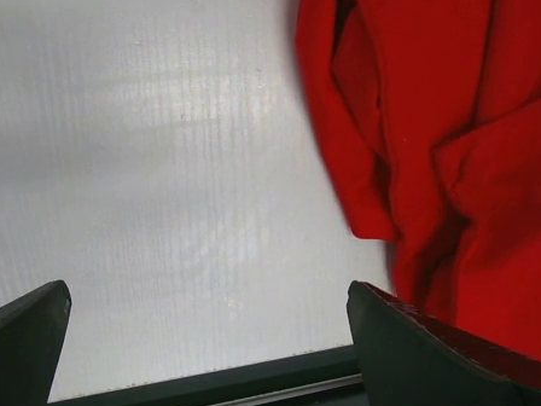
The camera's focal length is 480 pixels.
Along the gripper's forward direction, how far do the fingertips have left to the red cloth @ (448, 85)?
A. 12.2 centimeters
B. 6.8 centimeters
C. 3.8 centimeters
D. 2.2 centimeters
A. 12.2 centimeters

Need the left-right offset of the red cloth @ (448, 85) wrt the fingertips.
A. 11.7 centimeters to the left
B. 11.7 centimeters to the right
B. 11.7 centimeters to the right

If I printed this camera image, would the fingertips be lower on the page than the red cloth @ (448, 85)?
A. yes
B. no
A. yes

